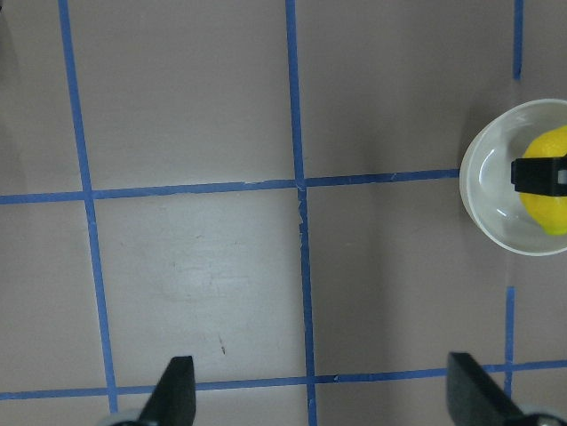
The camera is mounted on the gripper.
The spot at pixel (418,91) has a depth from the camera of 44.8 cm.
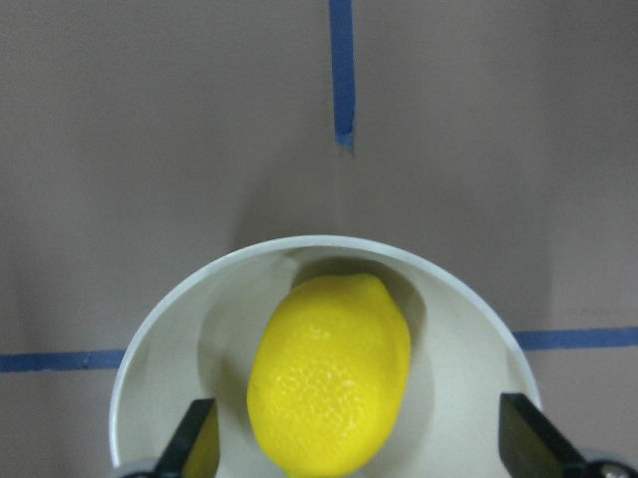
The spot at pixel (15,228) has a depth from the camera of 22.6 cm.
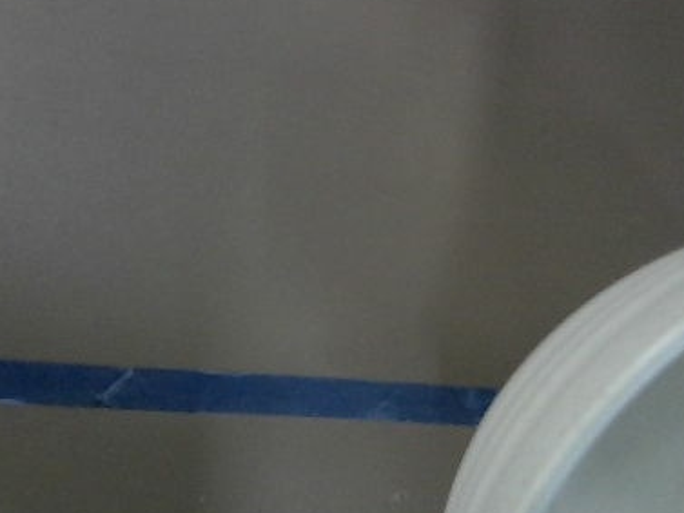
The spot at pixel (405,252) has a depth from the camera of 18.9 cm.
